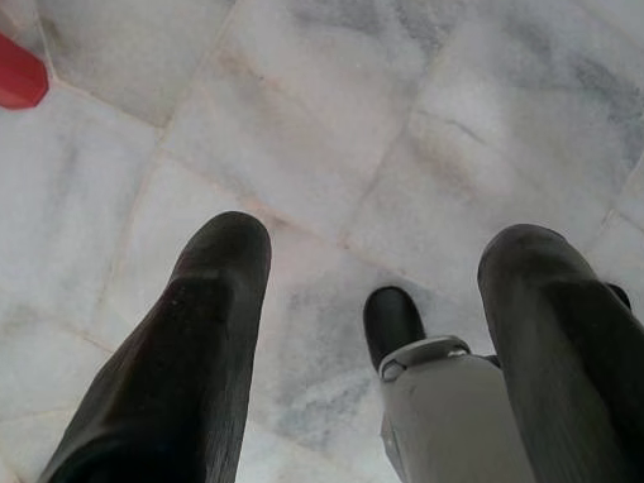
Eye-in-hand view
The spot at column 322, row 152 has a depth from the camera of six hundred fifty-six millimetres.
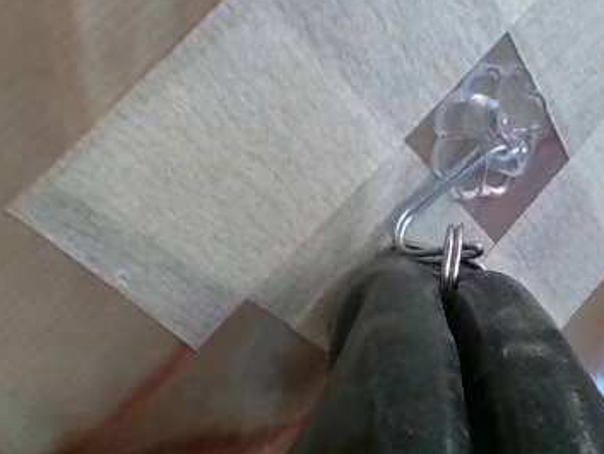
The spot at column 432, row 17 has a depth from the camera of ninety-two millimetres.
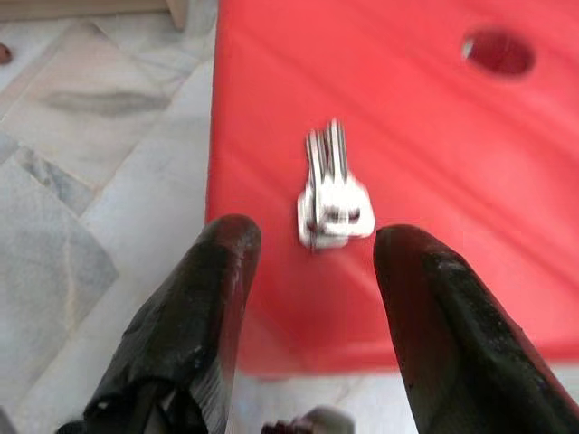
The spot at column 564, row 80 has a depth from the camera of one hundred sixty-seven millimetres.
